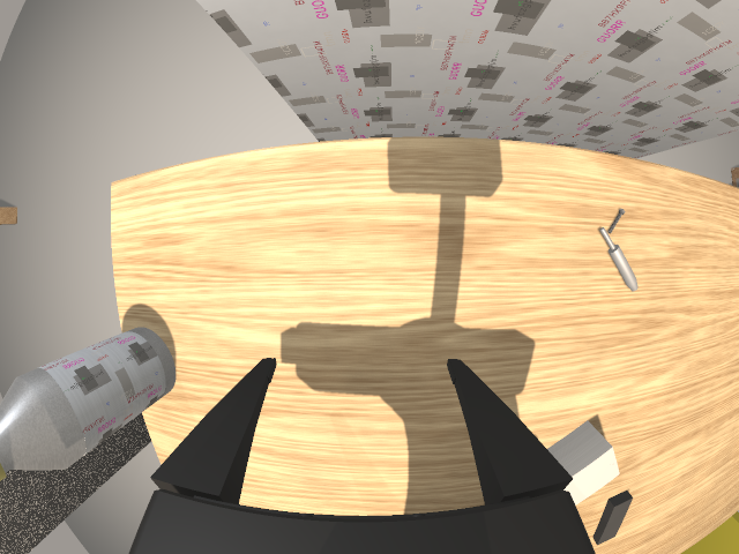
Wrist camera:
**is the bolt left of the jaws**
no

**displacement to the bottle, fingertip origin, gripper axes
Use a full sentence.**
For the tool tip to get to the bottle, move it 165 mm left, 3 mm down and 50 mm back.

**Is 510 mm more than the distance from the fingertips to the block near (x=612, y=517)?**
yes

**Along the gripper's forward direction, how far do the fingertips have left to the plug? Use a full sentence.**
To be level with the plug, the gripper must still advance 25 mm.

**The surface at (x=301, y=236) or the surface at (x=174, y=257): which one is nearer the fingertips? Use a full sentence.**
Of the surface at (x=301, y=236) and the surface at (x=174, y=257), the one closer to the gripper's fingertips is the surface at (x=301, y=236).

**How far is the bolt in front of your fingers, counting only the direction they point? Use a full sentence.**
The fingertips would draw even with the bolt after a forward move of 38 mm.

**Looking at the image, is the plug situated on the gripper's left or right? Use a full sentence.**
With respect to the fingers, the plug is located on the right.

**Measure how far the surface at (x=641, y=299) is from the gripper's fingertips. Reply in plain English.**
Straight-line range from the fingertips to the surface at (x=641, y=299): 219 mm.

